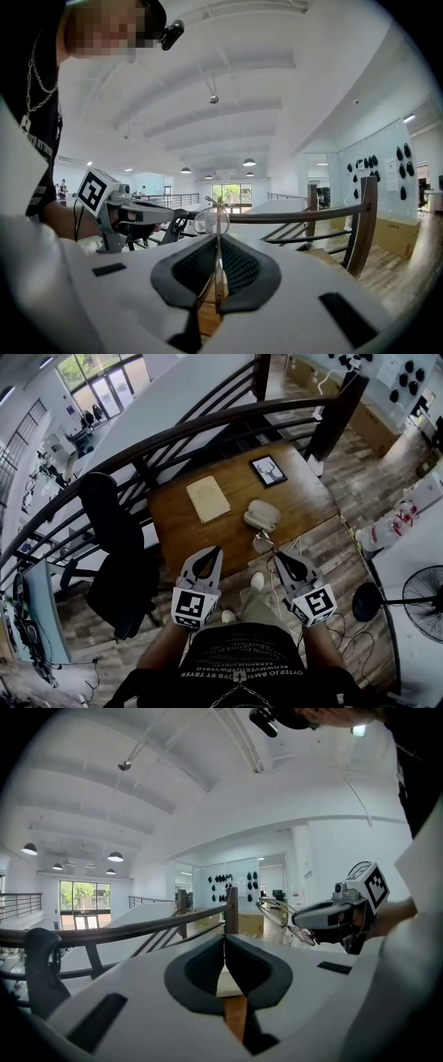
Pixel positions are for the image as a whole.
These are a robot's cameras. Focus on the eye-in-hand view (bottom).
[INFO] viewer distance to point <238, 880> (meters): 3.58
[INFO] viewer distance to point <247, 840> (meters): 3.46
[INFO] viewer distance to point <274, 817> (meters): 1.25
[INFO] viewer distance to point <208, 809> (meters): 1.91
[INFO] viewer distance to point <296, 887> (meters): 1.98
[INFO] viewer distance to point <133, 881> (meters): 4.80
